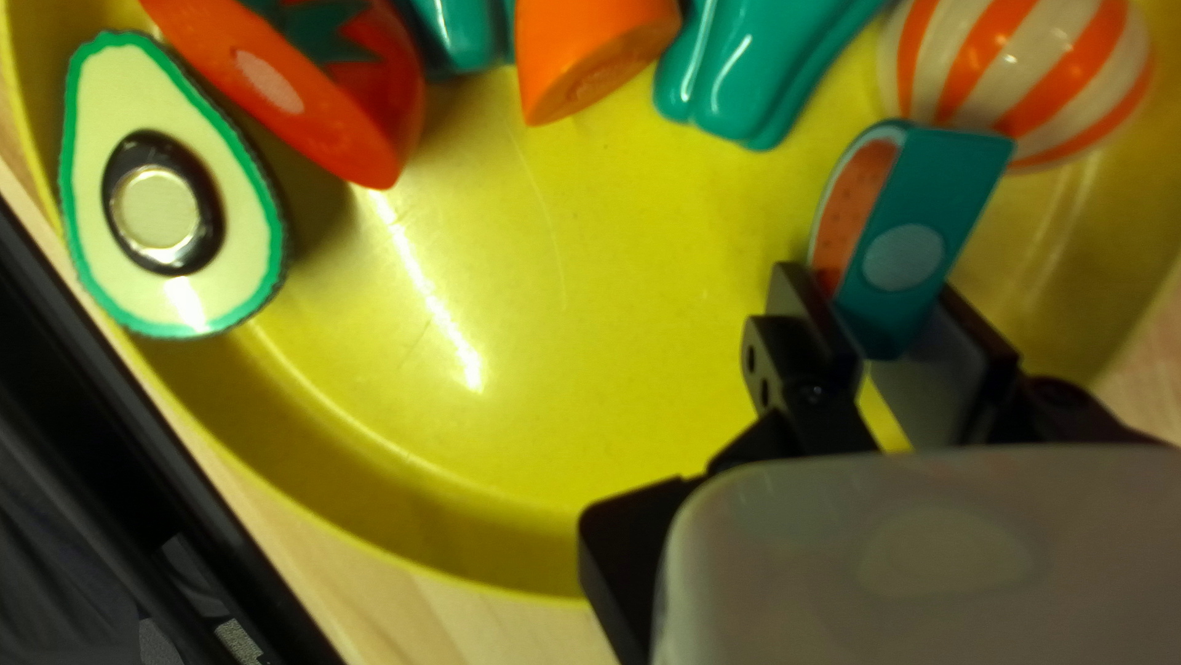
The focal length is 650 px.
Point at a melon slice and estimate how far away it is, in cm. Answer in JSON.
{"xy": [945, 184], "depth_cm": 12.0}
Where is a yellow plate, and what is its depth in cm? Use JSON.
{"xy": [468, 494], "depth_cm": 19.5}
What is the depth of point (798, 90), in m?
0.138
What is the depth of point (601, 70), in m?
0.129
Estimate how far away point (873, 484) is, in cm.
7.5
